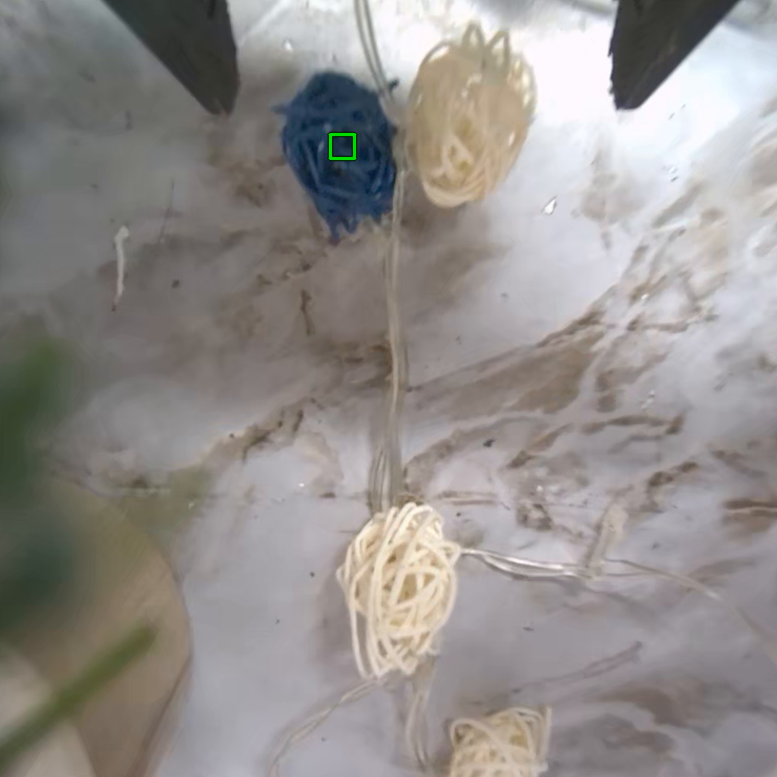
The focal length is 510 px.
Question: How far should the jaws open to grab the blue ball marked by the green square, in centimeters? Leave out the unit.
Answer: 2.4

